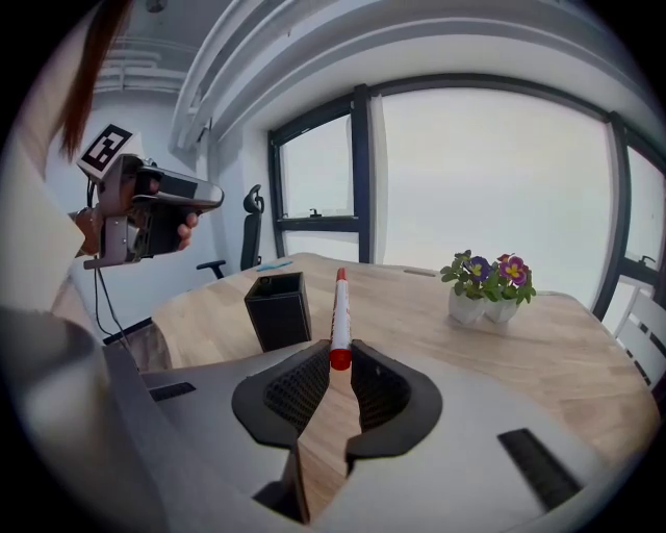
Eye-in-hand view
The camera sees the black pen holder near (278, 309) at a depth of 8.5 inches.
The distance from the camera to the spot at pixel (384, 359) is 3.0 inches.
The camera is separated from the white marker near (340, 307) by 5.3 inches.
